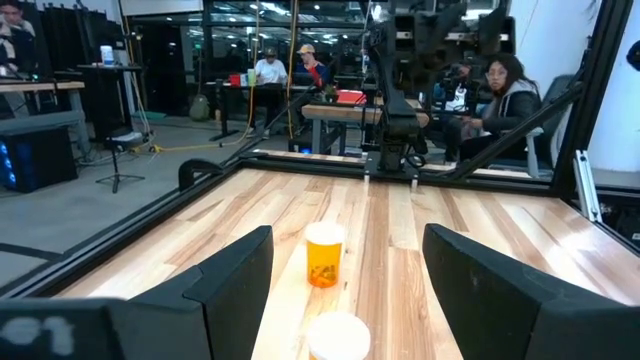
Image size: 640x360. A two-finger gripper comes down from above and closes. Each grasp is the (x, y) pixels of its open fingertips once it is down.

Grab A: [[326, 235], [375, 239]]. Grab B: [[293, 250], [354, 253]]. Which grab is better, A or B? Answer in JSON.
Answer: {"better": "B", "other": "misses"}

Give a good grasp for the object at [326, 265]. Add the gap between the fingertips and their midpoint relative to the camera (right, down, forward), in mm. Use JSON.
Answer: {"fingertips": [[297, 251], [351, 255]], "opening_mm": 64, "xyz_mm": [2, 83, 387]}

